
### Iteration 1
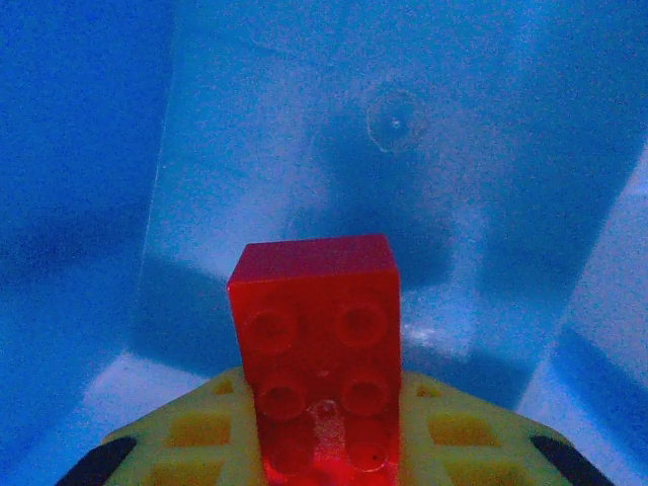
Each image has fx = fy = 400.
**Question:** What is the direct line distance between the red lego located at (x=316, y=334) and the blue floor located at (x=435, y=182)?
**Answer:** 5.8 centimetres

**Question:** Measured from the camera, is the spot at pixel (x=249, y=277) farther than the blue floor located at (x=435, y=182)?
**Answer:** no

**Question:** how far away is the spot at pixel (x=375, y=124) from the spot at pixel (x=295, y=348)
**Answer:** 6.5 centimetres


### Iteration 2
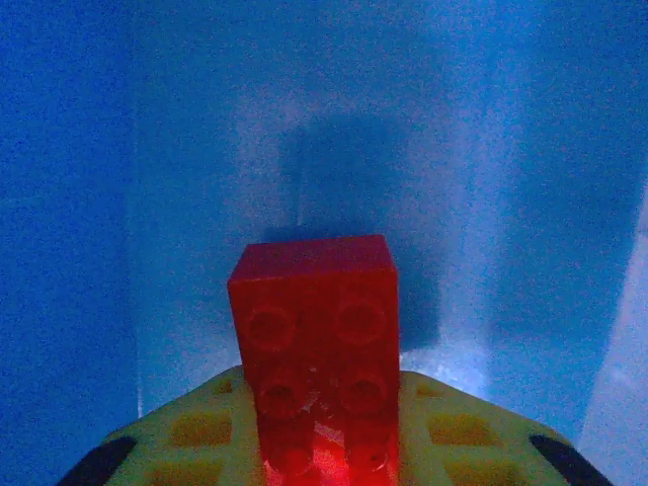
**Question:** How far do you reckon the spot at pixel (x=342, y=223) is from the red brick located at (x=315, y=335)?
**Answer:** 3.2 centimetres

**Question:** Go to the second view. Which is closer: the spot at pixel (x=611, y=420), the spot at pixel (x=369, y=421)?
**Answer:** the spot at pixel (x=369, y=421)

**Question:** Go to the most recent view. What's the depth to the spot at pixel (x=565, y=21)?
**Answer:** 8.6 centimetres


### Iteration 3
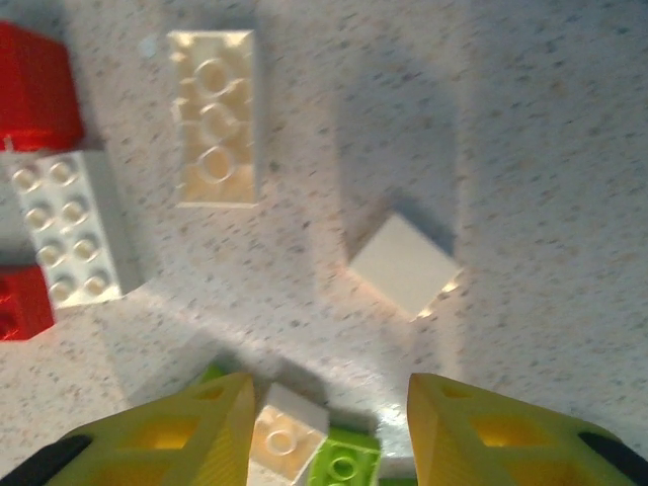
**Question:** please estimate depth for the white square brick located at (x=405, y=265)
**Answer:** 16.7 centimetres

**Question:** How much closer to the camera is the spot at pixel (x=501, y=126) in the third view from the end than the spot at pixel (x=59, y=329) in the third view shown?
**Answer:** 9.2 centimetres


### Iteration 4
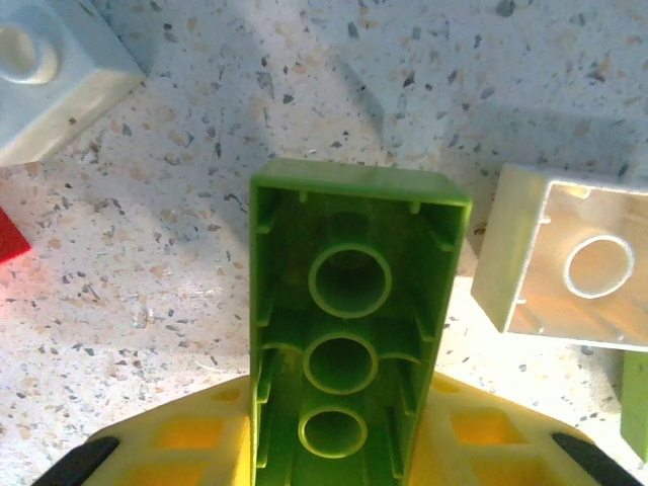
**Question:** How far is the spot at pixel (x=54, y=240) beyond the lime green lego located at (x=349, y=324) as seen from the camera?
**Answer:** 2.3 centimetres

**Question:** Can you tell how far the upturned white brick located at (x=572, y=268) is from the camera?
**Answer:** 7.6 centimetres

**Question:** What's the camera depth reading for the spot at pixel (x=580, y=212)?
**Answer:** 7.9 centimetres


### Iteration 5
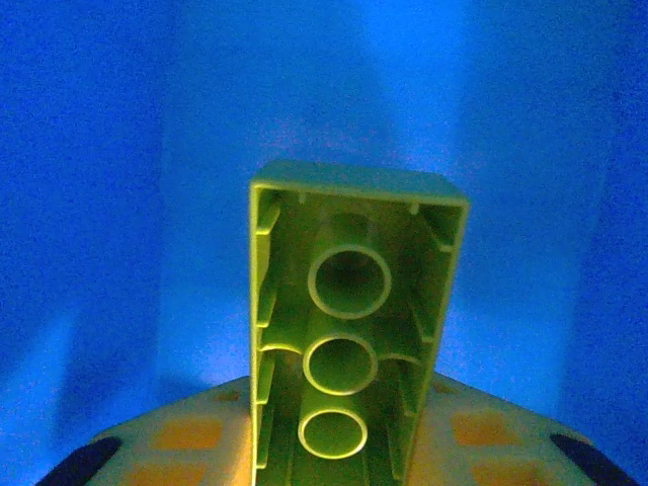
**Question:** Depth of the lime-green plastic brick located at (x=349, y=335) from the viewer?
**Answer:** 7.1 centimetres

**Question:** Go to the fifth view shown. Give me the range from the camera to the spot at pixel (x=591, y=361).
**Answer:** 10.9 centimetres

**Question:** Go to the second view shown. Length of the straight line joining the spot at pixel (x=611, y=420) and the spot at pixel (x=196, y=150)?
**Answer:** 13.0 centimetres

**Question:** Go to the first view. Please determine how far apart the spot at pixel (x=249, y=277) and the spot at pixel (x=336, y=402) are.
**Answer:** 3.2 centimetres

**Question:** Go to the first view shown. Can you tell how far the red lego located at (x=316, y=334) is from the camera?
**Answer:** 7.8 centimetres

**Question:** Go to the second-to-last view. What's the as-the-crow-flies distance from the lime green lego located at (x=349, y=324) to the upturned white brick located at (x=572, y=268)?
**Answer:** 4.5 centimetres

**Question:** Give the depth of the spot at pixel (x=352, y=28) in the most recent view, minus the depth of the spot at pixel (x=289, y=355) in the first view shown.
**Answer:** 2.9 centimetres

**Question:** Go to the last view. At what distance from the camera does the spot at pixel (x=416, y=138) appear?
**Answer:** 11.1 centimetres

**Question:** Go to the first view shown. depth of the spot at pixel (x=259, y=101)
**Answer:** 11.0 centimetres

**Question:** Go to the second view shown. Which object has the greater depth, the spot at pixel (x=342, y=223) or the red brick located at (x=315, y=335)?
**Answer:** the spot at pixel (x=342, y=223)

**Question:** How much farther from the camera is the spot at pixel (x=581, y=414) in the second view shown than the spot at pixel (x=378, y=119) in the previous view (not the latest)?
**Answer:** 2.0 centimetres

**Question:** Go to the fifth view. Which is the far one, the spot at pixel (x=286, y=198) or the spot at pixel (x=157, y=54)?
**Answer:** the spot at pixel (x=157, y=54)

